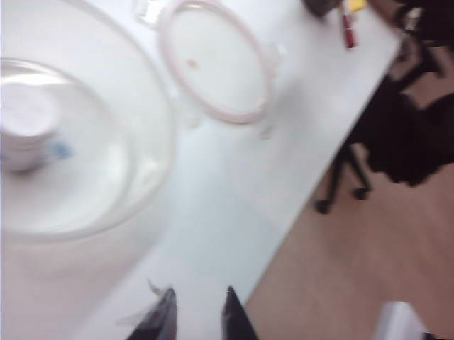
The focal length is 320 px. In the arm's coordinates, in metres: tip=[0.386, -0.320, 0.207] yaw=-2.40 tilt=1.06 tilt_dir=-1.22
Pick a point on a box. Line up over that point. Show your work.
Box: pixel (107, 205)
Spot straight below the gripper: (78, 307)
Offset right in the image ≈ 0.005 m
Offset up in the image ≈ 0.072 m
Image right, in the arm's axes = (cos(yaw), sin(yaw)) = (cos(-2.40), sin(-2.40)) = (-0.737, -0.675)
Image up, in the arm's axes = (-sin(yaw), cos(yaw)) = (0.675, -0.737)
Move = offset right · image right + offset up · image up = 0.005 · (-0.737, -0.675) + 0.072 · (0.675, -0.737) = (0.045, -0.056) m
Target = tip + move = (0.386, -0.320) + (0.045, -0.056) = (0.431, -0.376) m
Distance to move = √(0.045² + (-0.056)²) = 0.072 m
Lined up before the move (within 0.02 m)? 0.072 ≥ 0.02, so no
